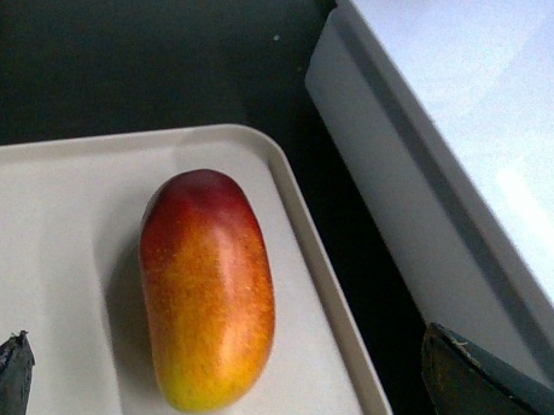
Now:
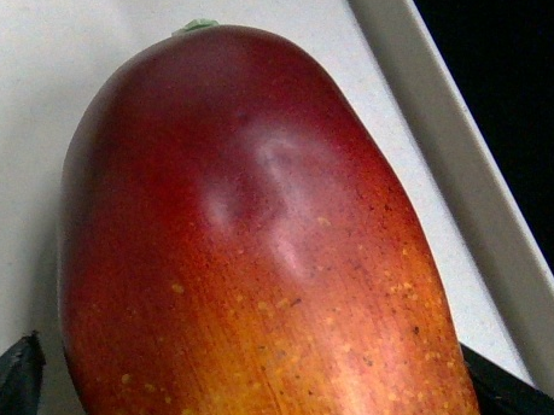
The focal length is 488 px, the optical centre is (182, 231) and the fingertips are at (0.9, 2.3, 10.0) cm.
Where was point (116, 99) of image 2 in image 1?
[168, 184]
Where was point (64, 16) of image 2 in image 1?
[151, 167]
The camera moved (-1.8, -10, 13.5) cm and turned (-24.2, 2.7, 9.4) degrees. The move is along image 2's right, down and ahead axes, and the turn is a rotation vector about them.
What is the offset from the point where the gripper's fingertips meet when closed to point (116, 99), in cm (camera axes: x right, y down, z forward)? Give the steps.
In image 1: (168, 184)
Lens distortion: small
With the camera's turn undone = (168, 184) rotated by (24.2, -2.7, -9.4) degrees = (114, -41)
Parallax in y = -41 − 99 = -140 px
Pixels from centre = -41 − 231 = -272 px
Depth = (focal length × move down − pixels from centre × move ahead) / parallax = (488 × (-10) − (-272) × 13.5) / (-140) = (-4880 − (-3672)) / (-140) = -1208 / (-140) = 8.6 cm
Right of the camera = (x − centre x) × depth / focal length = (116 − 182) × 8.6 / 488 = -1.2 cm
Down from the camera = (y − centre y) × depth / focal length = (99 − 231) × 8.6 / 488 = -2.3 cm
Offset = (right, down, depth) − fingertips = (-1.2, -2.3, 8.6) − (0.9, 2.3, 10.0) = (-2.1, -4.6, -1.4) cm
If I closed now, would that point be between the fingertips? no
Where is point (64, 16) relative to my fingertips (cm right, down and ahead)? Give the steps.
In image 1: (151, 167)
Lens distortion: small
With the camera's turn undone = (151, 167) rotated by (24.2, -2.7, -9.4) degrees = (90, -60)
Parallax in y = -60 − 16 = -76 px
Pixels from centre = -60 − 231 = -291 px
Depth = (focal length × move down − pixels from centre × move ahead) / parallax = (488 × (-10) − (-291) × 13.5) / (-76) = (-4880 − (-3928.5)) / (-76) = -951.5 / (-76) = 12.5 cm
Right of the camera = (x − centre x) × depth / focal length = (64 − 182) × 12.5 / 488 = -3.0 cm
Down from the camera = (y − centre y) × depth / focal length = (16 − 231) × 12.5 / 488 = -5.5 cm
Offset = (right, down, depth) − fingertips = (-3.0, -5.5, 12.5) − (0.9, 2.3, 10.0) = (-3.9, -7.8, 2.5) cm
If I closed now, would that point be between the fingertips? no
